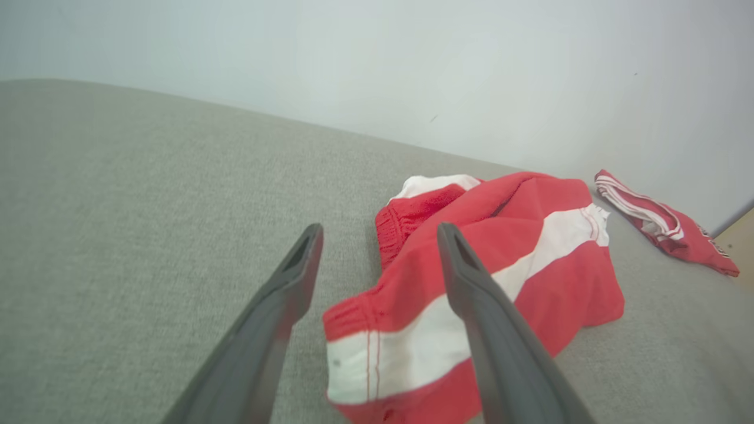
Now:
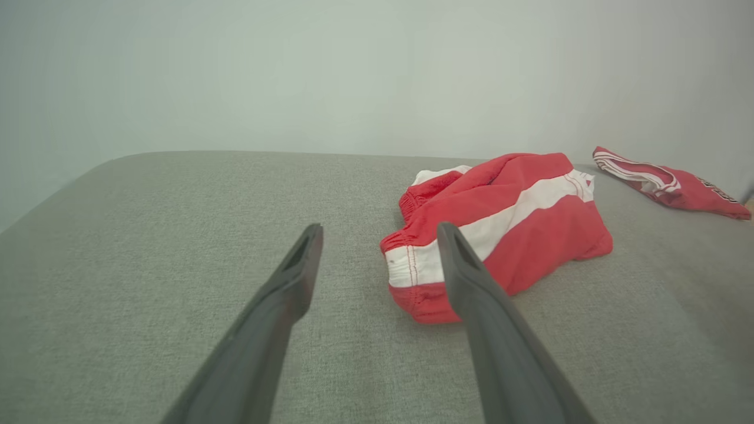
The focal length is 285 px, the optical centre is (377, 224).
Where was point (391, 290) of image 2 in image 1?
[336, 414]
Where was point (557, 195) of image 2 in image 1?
[575, 237]
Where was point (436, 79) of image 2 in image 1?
[444, 55]
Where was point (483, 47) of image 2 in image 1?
[504, 28]
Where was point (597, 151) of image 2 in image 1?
[600, 174]
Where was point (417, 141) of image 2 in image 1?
[408, 124]
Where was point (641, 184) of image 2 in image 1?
[642, 222]
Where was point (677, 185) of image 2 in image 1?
[681, 232]
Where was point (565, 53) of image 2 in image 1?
[589, 56]
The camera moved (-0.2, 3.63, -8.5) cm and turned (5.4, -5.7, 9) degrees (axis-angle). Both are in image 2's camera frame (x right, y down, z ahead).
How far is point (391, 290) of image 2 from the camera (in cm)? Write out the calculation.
Same point in image 1: (336, 414)
Lens distortion: small
Without the rotation = (336, 414) rotated by (-5.4, 5.7, -9) degrees = (397, 457)
Shift in y = 457 - 290 = 167 px
Pixels from centre = 457 - 224 = 233 px
Depth = (focal length * move down - pixels from centre * move ahead) / shift = (285 * 3.63 - 233 * (-8.5)) / 167 = (1034.55 - (-1980.5)) / 167 = 3015.05 / 167 = 18.1 cm
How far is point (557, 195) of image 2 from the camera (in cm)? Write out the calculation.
Same point in image 1: (575, 237)
Lens distortion: small
Without the rotation = (575, 237) rotated by (-5.4, 5.7, -9) degrees = (623, 230)
Shift in x = 623 - 557 = 66 px
Pixels from centre = 623 - 377 = 246 px
Depth = (focal length * move right - pixels from centre * move ahead) / shift = (285 * (-0.2) - 246 * (-8.5)) / 66 = (-57 - (-2091)) / 66 = 2034 / 66 = 30.8 cm
